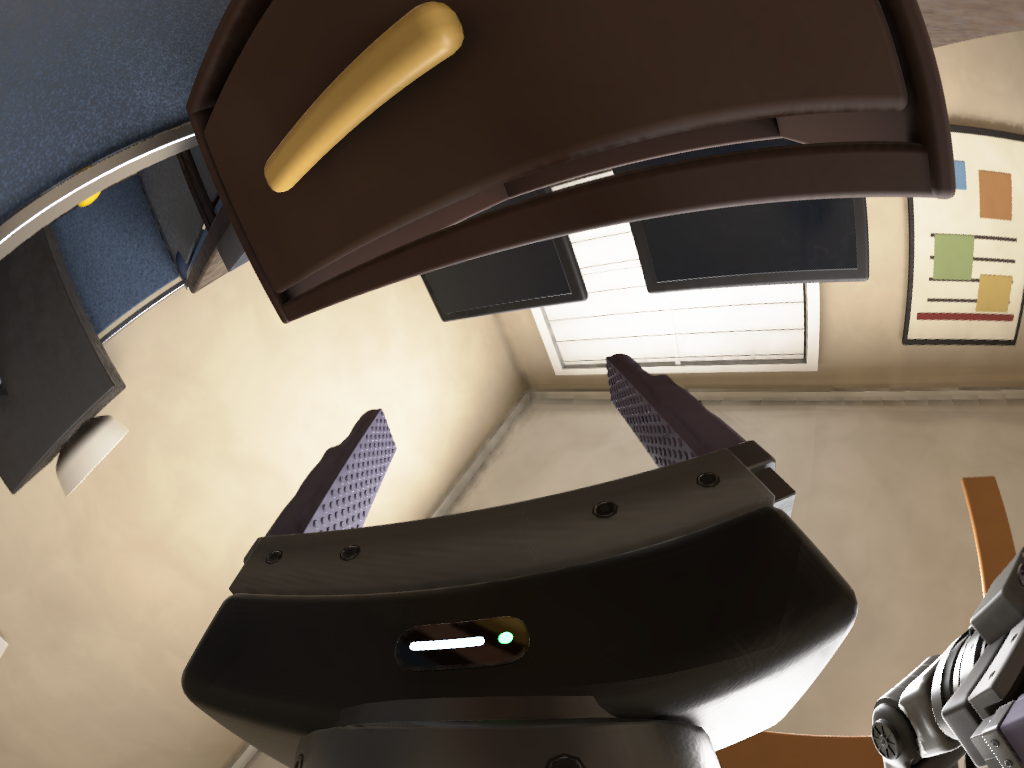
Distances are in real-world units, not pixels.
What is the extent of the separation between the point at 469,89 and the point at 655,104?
1.90 inches

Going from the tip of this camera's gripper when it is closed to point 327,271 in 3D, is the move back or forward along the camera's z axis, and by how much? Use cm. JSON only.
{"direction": "forward", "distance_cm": 4.6}

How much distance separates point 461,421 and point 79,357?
2.42 meters

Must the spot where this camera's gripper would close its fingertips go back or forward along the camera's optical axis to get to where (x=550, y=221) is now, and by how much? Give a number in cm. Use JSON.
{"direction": "back", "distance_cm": 8.9}

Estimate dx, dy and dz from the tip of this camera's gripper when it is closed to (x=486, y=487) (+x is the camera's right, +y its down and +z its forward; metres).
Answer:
(-0.175, 0.730, 2.516)

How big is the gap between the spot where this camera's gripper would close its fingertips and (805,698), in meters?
1.80

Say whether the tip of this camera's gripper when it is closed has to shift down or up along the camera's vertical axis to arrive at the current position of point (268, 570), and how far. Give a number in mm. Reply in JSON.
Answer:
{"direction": "down", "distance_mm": 29}

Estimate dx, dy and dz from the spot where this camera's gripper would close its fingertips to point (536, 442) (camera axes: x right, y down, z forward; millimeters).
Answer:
(194, 435, 2741)

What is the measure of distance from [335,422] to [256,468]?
52.9 cm

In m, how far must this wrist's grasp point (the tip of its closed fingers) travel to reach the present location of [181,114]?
0.62

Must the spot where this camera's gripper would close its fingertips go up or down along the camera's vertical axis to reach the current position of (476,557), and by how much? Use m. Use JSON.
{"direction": "down", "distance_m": 0.019}

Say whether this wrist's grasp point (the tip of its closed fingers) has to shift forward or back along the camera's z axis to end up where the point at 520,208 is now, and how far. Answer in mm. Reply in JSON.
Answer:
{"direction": "back", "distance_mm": 87}

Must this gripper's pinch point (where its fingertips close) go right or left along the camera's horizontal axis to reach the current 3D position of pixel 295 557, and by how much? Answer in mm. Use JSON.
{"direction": "left", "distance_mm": 39}

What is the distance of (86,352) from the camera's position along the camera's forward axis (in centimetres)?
59.4

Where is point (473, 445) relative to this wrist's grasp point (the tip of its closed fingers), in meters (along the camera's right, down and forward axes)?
(-0.287, 0.460, 2.741)

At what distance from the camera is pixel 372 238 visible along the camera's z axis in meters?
0.13

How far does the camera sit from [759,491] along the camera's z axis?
5.8 cm

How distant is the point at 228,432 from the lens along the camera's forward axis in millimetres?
1506

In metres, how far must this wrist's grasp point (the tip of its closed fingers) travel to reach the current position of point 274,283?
0.15

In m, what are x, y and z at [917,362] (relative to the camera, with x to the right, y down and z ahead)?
(2.593, -0.137, 1.497)
